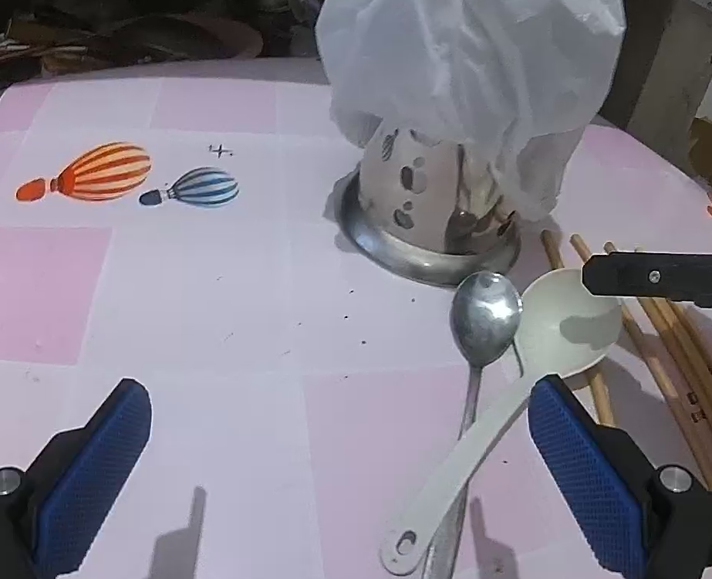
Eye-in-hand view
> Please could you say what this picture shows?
It shows a robot gripper over a pink and white table with spoons, chopsticks and a perforated metal holder partly covered by a plastic bag.
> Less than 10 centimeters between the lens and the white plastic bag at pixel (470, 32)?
no
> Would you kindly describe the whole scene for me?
A table with a pink and white checked surface holds a metal container with cut-out holes, partly covered by a translucent white plastic bag. In front of it, a shiny metal spoon and a pale plastic spoon lie crossed, with several wooden chopsticks to the right. Blue and black gripper fingers reach in from the lower left and lower right.
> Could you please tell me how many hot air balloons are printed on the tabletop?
Two balloons.
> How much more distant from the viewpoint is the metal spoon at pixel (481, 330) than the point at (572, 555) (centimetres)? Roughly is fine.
6
